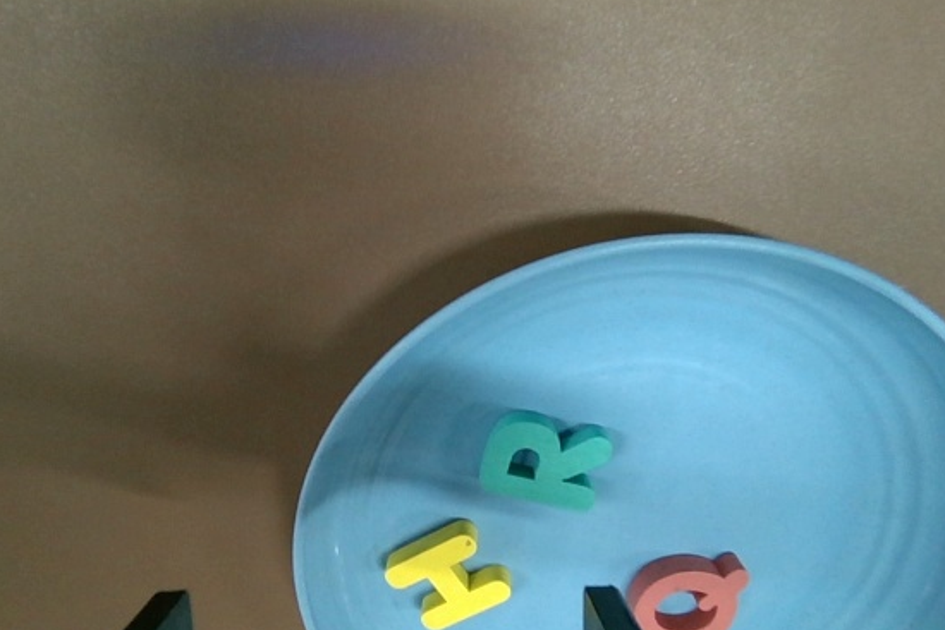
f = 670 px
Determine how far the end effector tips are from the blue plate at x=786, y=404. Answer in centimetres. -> 12.1 centimetres.
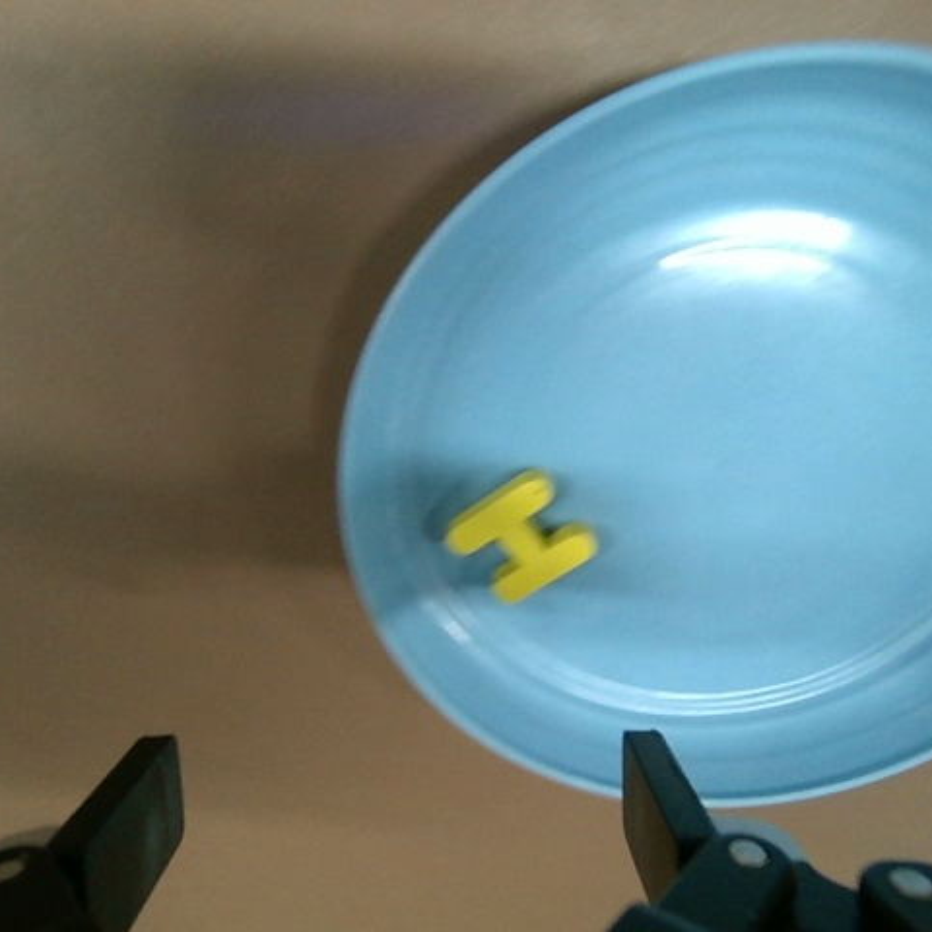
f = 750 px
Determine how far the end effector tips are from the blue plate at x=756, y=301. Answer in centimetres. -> 13.1 centimetres.
